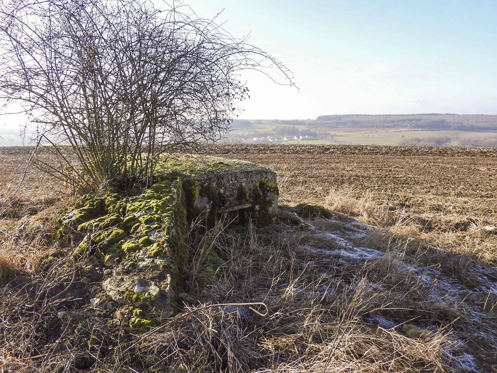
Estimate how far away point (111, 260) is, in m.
2.512
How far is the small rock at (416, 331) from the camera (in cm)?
244.9
